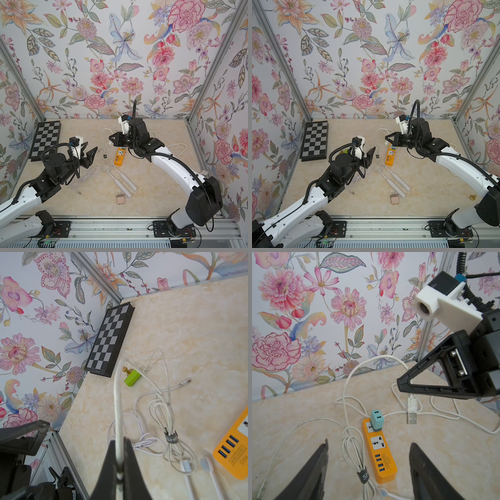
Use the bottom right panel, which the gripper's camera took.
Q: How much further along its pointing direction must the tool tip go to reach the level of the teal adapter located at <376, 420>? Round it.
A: 23 cm
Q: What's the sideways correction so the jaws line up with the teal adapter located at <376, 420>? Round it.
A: 2 cm right
